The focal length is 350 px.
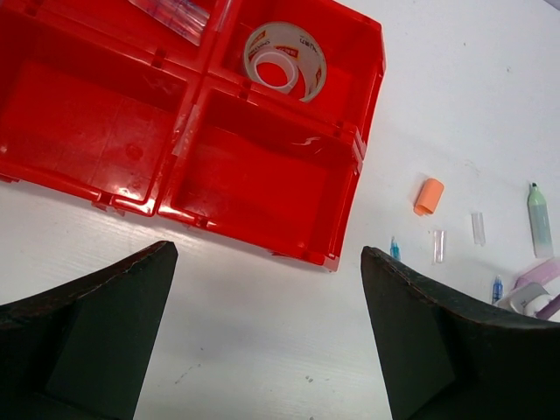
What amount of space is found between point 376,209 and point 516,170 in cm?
23.7

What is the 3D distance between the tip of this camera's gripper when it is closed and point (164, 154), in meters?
0.15

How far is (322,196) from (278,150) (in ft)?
0.23

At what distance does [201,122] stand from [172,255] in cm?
15.3

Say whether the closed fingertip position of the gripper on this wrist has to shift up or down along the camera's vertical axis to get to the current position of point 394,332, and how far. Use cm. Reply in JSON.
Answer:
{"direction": "down", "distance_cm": 2.0}

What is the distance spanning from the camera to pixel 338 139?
0.30 meters

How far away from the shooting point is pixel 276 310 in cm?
35.4

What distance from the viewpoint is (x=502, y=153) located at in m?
0.47

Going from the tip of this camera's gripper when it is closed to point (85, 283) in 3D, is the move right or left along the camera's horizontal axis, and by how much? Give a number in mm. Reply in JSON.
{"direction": "left", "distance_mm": 49}

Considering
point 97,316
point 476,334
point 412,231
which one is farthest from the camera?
point 412,231

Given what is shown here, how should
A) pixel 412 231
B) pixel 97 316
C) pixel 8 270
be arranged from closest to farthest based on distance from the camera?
pixel 97 316 < pixel 8 270 < pixel 412 231

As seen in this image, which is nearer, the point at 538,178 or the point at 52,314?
the point at 52,314

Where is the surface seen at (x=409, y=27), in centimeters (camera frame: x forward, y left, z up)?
(44.1, -16.8, 24.1)

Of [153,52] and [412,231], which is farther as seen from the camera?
[412,231]

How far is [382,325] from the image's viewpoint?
0.382 feet

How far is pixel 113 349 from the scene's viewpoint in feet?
0.32

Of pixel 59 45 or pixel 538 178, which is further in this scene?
pixel 538 178

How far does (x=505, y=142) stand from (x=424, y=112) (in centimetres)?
13.8

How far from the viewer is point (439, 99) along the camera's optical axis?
44.5cm

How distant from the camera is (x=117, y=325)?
0.10 metres

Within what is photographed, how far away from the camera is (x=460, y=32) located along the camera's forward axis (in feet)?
1.53

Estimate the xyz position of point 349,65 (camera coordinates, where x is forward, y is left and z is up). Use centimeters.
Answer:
(38.8, -7.9, 16.8)

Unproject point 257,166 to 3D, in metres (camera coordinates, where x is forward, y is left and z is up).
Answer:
(0.361, 0.023, 0.049)

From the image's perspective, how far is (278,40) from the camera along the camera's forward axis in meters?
0.35

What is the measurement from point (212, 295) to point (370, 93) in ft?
0.87

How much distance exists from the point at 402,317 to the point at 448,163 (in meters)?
0.40

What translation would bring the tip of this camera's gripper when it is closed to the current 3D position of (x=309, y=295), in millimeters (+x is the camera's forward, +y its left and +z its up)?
(216, -37, -71)
